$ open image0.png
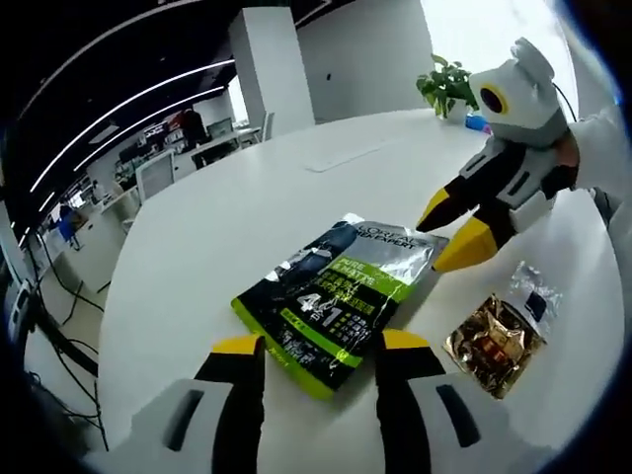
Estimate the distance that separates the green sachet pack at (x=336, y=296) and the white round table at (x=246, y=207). about 23 centimetres
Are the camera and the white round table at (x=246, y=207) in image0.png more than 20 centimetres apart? yep
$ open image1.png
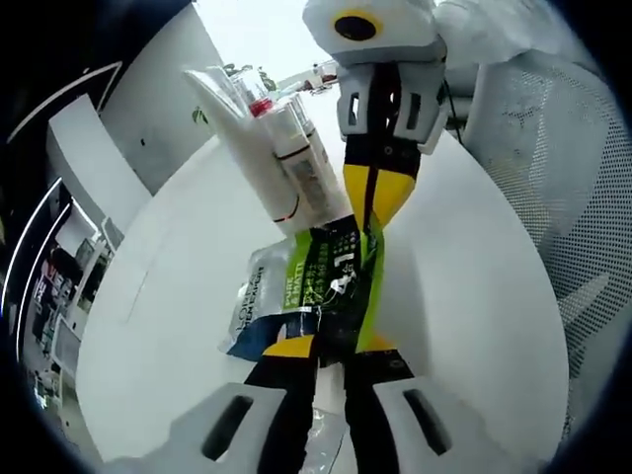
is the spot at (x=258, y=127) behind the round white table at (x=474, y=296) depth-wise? yep
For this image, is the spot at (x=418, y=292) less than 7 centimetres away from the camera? nope
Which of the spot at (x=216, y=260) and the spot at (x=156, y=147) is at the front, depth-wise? the spot at (x=216, y=260)
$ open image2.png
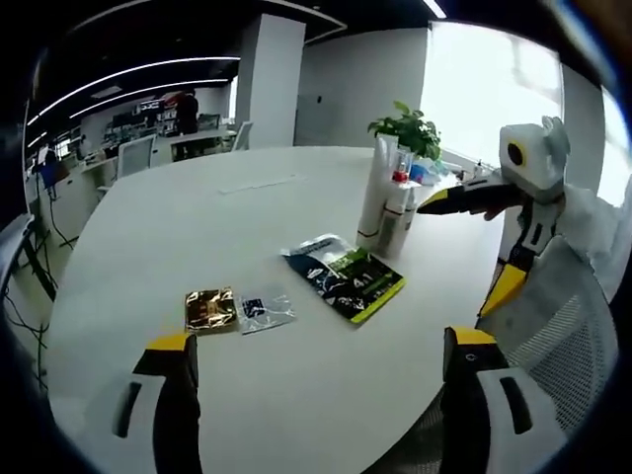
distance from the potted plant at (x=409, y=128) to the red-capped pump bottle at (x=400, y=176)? about 77 centimetres
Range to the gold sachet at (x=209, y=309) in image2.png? about 21 centimetres
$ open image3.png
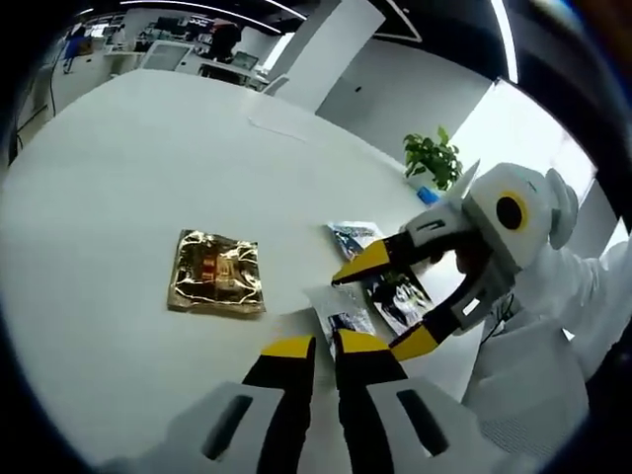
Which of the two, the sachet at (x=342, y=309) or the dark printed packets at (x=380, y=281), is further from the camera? the dark printed packets
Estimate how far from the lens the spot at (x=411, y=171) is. about 94 centimetres
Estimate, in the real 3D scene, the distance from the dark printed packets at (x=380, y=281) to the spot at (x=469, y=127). about 274 centimetres
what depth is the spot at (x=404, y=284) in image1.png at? about 14 centimetres
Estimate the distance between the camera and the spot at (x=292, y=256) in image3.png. about 18 centimetres
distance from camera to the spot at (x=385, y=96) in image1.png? about 11 centimetres
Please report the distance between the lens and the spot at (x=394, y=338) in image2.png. about 21 centimetres
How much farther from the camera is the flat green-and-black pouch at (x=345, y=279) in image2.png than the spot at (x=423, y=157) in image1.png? 5 centimetres
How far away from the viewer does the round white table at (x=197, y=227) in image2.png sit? about 35 centimetres
